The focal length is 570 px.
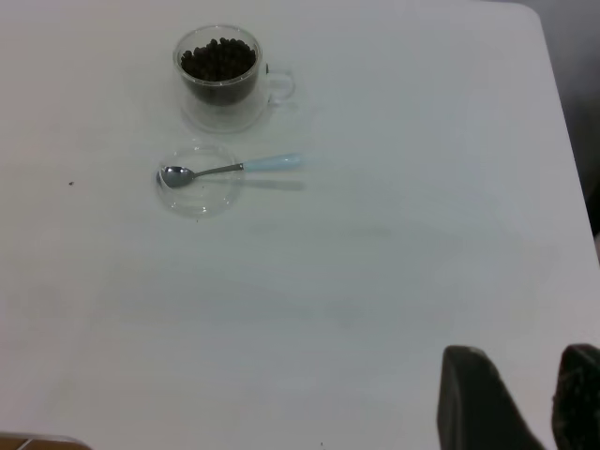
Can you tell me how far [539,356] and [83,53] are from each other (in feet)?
1.915

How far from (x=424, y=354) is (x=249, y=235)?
194mm

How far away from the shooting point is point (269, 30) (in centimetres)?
70.1

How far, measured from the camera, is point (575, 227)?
55.9 cm

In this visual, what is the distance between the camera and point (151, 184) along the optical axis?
22.79 inches

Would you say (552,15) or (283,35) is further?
(552,15)

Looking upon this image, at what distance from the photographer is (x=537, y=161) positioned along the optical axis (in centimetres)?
60.1

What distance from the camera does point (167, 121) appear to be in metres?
0.623

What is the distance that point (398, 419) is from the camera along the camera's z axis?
0.462m

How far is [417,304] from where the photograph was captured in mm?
515

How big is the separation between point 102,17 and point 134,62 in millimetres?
92

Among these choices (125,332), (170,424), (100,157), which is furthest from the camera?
(100,157)

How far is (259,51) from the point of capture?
0.584 meters

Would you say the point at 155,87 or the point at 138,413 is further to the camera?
the point at 155,87

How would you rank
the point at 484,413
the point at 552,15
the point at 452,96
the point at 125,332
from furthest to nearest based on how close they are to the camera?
the point at 552,15, the point at 452,96, the point at 125,332, the point at 484,413

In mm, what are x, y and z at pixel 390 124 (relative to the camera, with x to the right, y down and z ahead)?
(105, -116, 625)

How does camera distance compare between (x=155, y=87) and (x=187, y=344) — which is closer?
(x=187, y=344)

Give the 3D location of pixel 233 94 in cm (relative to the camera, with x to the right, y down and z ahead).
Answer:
(-6.2, -13.8, 58.1)

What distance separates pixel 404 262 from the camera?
0.537 meters

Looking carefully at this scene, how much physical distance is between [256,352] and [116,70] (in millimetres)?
378

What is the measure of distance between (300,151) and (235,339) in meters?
0.218

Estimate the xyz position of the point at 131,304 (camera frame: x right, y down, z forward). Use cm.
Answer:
(-14.5, 6.6, 51.1)

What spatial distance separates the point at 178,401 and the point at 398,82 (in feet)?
1.389
